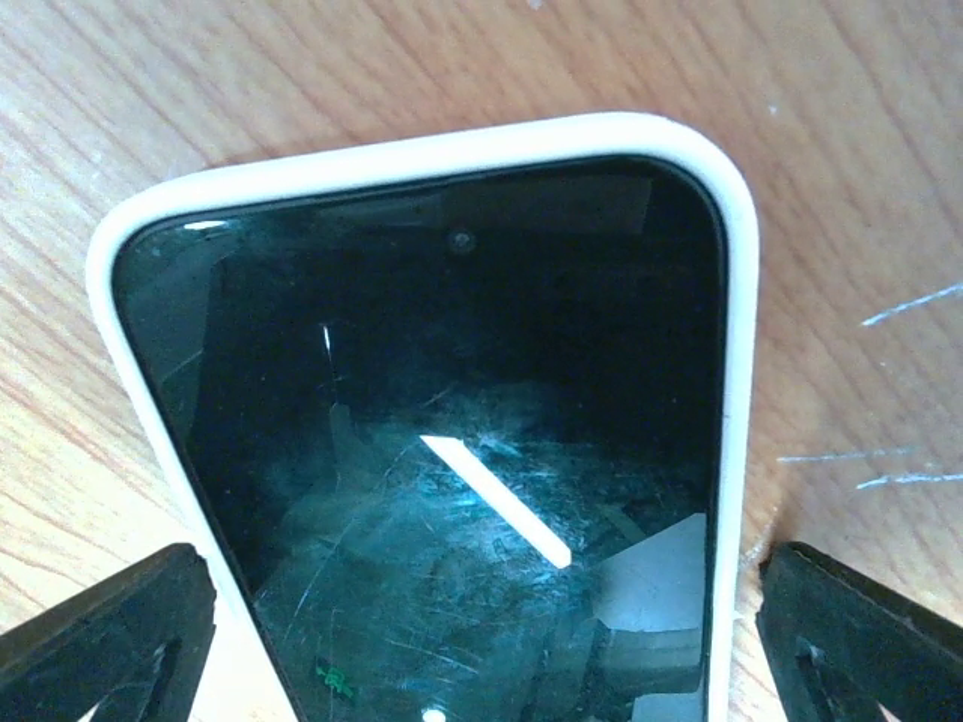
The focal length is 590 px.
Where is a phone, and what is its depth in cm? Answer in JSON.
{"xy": [437, 375], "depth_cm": 7.5}
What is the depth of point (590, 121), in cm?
6.3
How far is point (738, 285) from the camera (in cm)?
6.8
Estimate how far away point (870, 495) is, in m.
0.089
